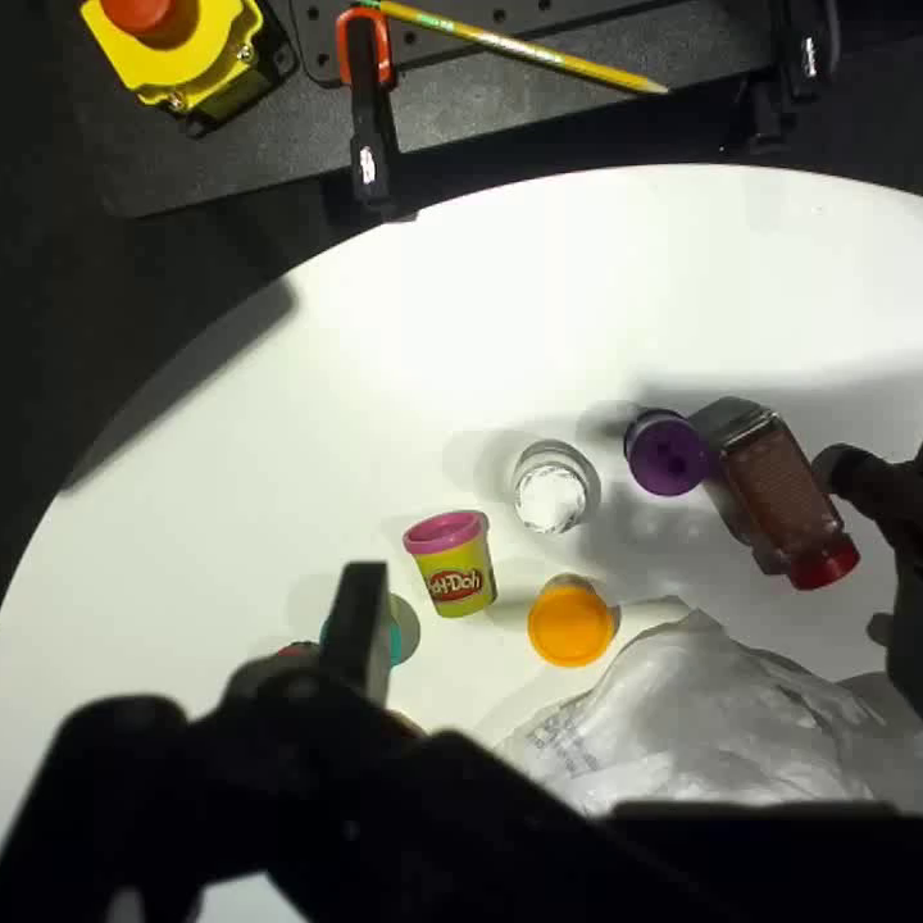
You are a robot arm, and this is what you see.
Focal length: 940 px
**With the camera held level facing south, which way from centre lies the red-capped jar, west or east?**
west

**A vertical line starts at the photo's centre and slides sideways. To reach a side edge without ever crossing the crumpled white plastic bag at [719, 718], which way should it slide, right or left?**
left

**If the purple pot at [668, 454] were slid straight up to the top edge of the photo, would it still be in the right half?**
yes

